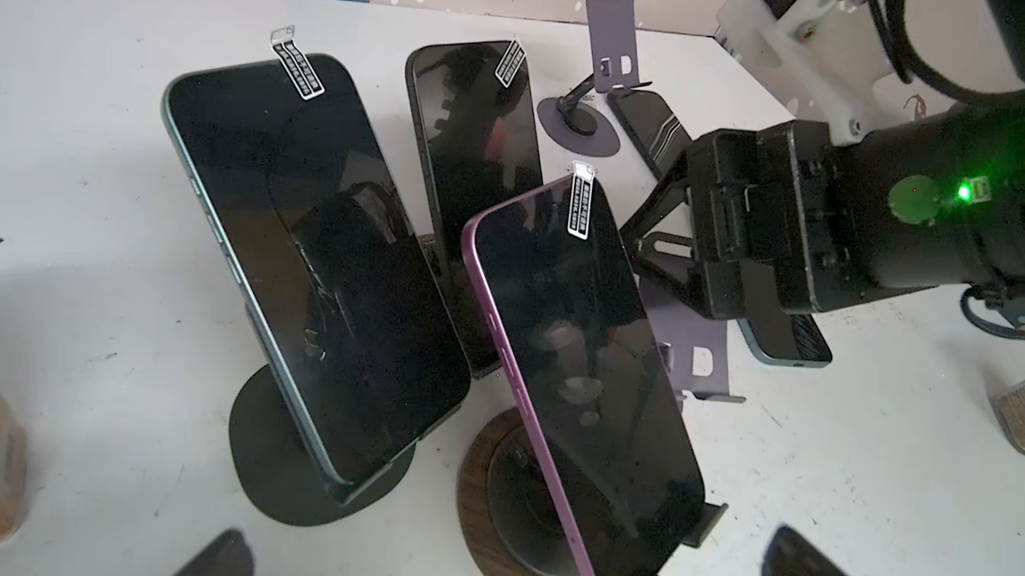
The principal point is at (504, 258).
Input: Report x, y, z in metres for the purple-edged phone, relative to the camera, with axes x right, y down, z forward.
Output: 0.019, 0.012, 0.192
